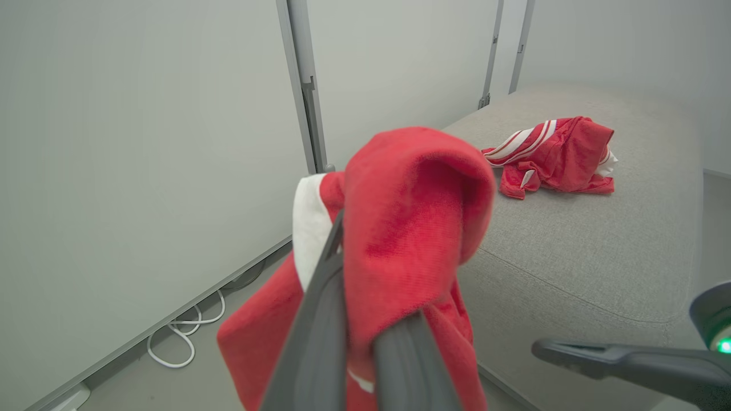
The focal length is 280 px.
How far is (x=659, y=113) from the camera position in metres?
0.724

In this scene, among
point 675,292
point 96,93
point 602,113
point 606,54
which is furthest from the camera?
point 606,54

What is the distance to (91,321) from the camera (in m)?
0.520

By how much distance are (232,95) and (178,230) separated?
12.26 inches

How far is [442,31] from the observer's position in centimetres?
100.4

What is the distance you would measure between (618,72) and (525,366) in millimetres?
1194

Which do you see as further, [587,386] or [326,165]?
[326,165]

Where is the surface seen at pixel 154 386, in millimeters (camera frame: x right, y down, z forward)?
(-461, 413, 579)

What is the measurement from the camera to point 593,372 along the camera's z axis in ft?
0.374

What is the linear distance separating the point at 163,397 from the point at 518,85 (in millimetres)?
1723

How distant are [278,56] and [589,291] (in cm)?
70.0

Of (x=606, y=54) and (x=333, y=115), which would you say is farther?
(x=606, y=54)

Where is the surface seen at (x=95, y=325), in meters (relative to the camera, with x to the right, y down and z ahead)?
(-0.544, 0.257, 0.528)

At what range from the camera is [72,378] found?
52.4 cm

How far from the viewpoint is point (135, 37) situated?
43.1 cm

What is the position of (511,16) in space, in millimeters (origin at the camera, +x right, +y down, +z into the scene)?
(654, -812, 1223)

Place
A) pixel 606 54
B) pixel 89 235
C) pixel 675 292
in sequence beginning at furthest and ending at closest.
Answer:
pixel 606 54, pixel 89 235, pixel 675 292

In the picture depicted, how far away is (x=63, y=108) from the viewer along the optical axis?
1.301 feet

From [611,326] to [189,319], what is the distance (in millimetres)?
856

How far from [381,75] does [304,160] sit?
36.6 centimetres

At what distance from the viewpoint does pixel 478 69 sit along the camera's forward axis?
131.5cm

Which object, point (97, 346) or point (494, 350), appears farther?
point (97, 346)

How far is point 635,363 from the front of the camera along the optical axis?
111 mm
